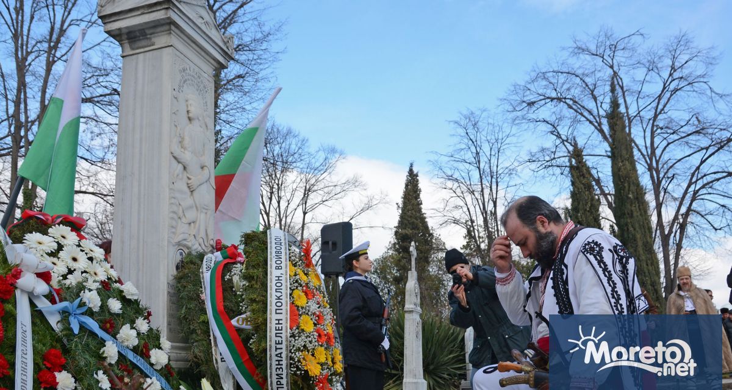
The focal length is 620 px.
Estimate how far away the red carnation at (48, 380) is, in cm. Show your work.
Edges: (37, 378), (56, 378)
Physical span ≈ 8.9 cm
Span in pixels = 56 - 37 = 19 px
Depth = focal length * physical span / span in pixels = 620 * 8.9 / 19 = 290.4 cm
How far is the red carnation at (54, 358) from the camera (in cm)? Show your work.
Edges: (54, 348), (54, 372)
Physical span ≈ 11.3 cm
Span in pixels = 372 - 348 = 24 px
Depth = focal length * physical span / span in pixels = 620 * 11.3 / 24 = 291.9 cm
